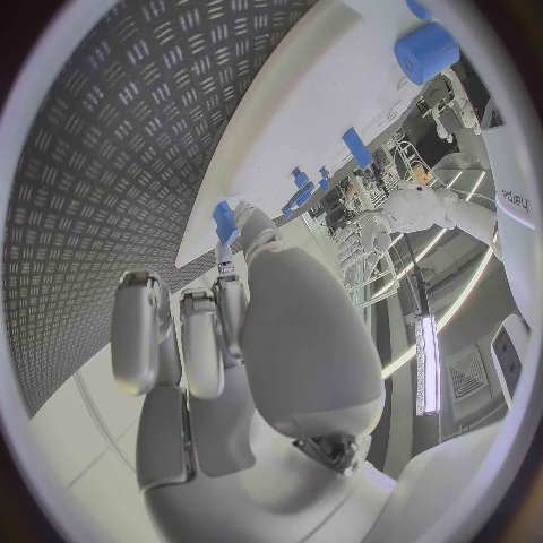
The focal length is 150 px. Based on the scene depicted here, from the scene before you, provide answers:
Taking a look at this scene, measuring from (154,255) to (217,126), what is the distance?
0.349ft

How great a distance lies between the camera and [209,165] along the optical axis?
0.08 metres

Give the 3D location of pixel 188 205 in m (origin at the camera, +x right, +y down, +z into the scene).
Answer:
(-0.059, -0.040, 0.103)

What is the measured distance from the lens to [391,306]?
93.25 inches

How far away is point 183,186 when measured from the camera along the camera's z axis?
3.30 inches

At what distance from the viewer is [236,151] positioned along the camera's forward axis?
0.07m

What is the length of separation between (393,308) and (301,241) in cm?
244.1

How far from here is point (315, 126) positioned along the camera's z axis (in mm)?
87

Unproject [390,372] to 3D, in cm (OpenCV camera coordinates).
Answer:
(137.0, 89.5, 121.5)

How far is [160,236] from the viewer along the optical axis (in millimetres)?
106

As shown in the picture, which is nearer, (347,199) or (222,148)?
(222,148)

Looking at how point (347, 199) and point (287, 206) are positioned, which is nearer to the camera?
point (287, 206)

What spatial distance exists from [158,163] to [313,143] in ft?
0.39

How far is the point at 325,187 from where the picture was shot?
0.33m

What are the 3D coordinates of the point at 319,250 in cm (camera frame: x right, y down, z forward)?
(50.0, -15.7, 138.8)

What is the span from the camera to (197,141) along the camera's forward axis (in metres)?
0.06

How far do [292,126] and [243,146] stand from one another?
32mm

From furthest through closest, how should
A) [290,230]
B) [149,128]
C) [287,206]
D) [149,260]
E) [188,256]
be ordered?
[290,230] → [287,206] → [188,256] → [149,260] → [149,128]

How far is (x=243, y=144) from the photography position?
0.07 m

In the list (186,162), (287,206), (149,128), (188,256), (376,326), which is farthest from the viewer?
(376,326)

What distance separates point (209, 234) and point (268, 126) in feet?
0.39

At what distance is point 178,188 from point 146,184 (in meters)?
0.02

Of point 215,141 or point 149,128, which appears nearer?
point 149,128
